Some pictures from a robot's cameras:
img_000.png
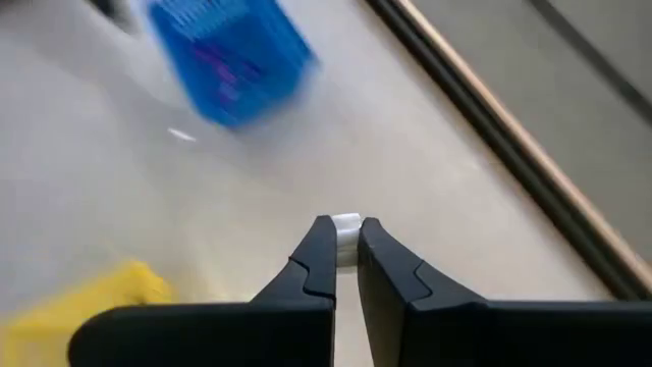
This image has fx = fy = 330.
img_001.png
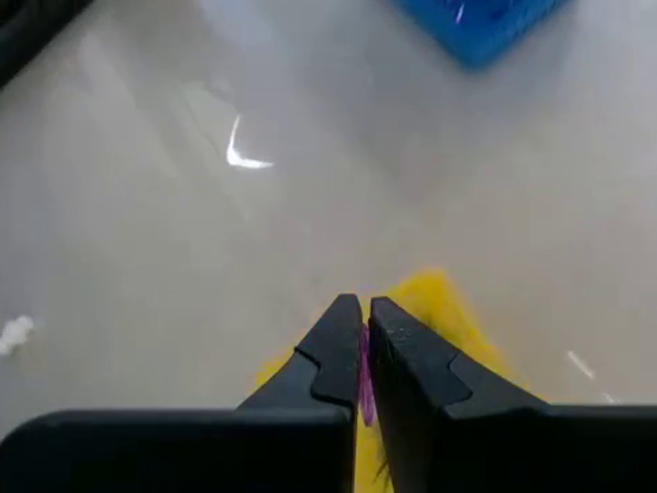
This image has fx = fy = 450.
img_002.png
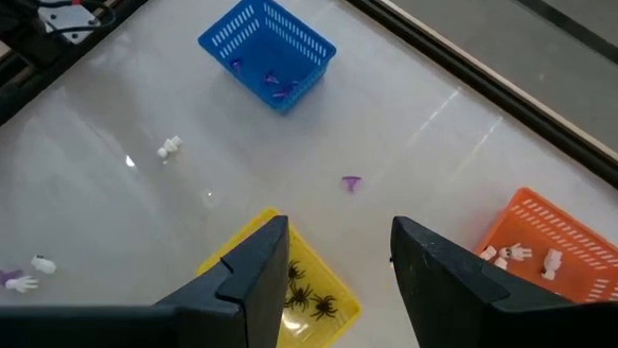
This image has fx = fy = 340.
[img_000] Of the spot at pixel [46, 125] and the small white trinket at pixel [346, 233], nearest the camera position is the small white trinket at pixel [346, 233].
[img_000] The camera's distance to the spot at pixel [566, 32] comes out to 1362 millimetres.
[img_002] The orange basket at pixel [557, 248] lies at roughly 405 millimetres from the camera.
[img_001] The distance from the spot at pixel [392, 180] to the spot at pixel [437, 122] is 47 millimetres.
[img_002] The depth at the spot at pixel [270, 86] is 489 millimetres.
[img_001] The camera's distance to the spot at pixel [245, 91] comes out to 336 millimetres.
